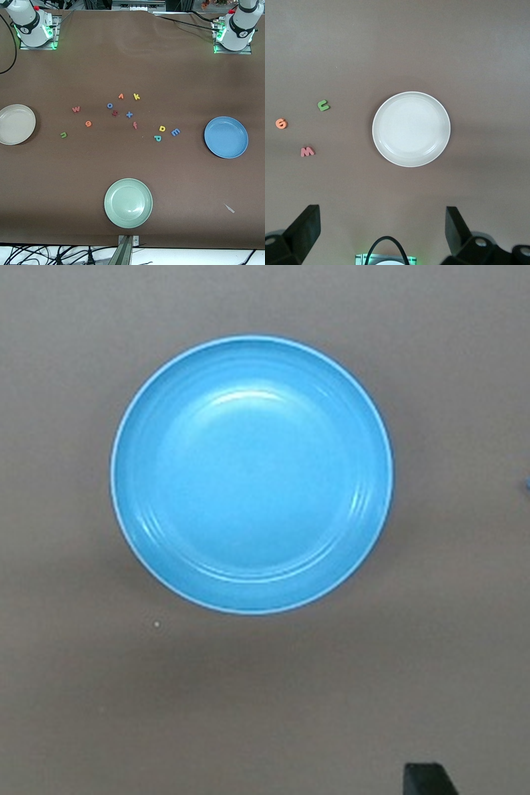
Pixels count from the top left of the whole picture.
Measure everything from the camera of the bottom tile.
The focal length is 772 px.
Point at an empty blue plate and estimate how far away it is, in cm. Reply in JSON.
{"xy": [255, 474], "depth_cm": 55.7}
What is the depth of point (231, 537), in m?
0.563
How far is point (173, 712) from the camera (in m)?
0.592
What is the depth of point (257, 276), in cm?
54.1
